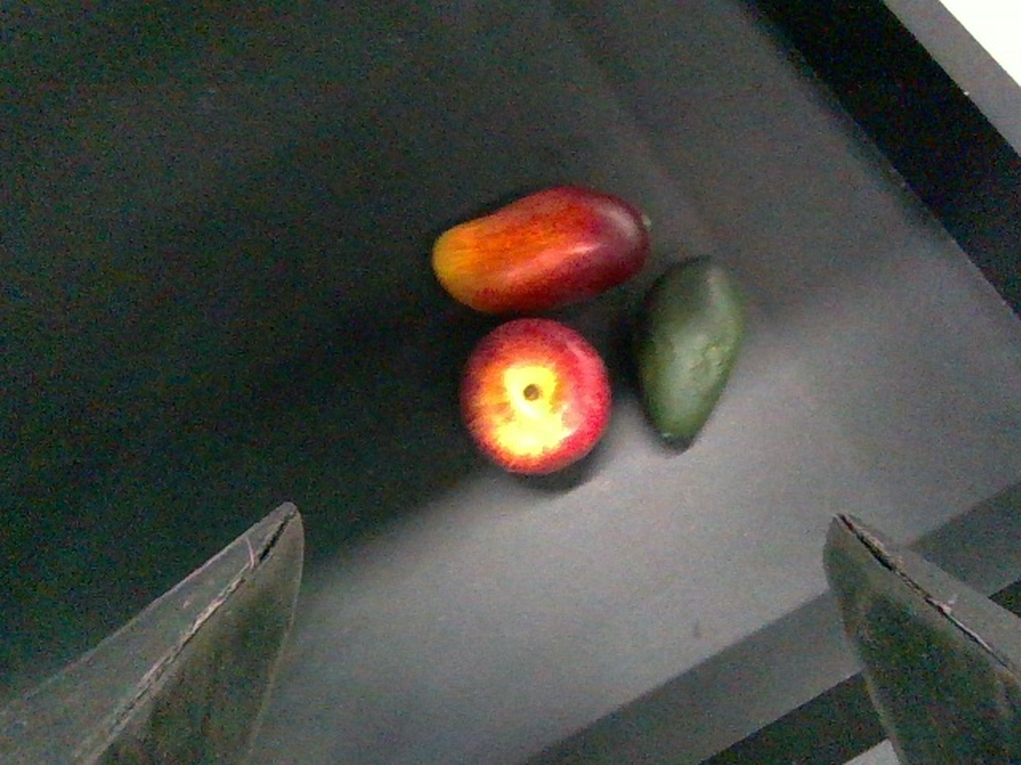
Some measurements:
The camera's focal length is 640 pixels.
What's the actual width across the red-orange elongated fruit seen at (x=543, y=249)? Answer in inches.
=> Approx. 2.4 inches
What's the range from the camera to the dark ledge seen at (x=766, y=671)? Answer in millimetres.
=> Approx. 322 millimetres
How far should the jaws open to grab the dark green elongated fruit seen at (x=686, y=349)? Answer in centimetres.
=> Approx. 5.2 centimetres
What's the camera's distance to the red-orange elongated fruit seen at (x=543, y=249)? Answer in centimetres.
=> Approx. 33.0 centimetres
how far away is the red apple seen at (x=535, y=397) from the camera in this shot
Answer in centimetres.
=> Approx. 29.9 centimetres
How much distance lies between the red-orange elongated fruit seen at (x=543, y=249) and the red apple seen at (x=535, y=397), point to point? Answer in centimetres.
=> Approx. 8.3 centimetres
